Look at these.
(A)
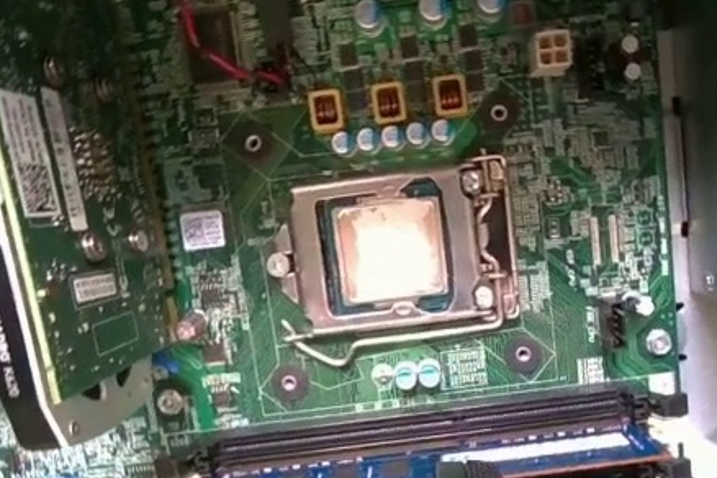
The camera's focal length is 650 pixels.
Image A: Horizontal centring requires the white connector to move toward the left.
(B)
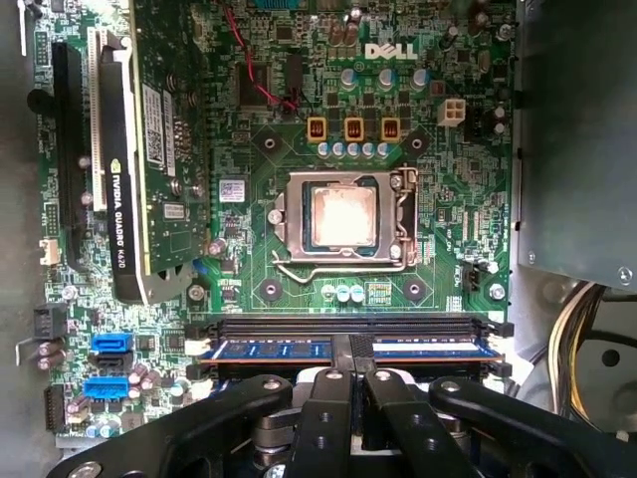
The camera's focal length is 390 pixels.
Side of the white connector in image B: right.
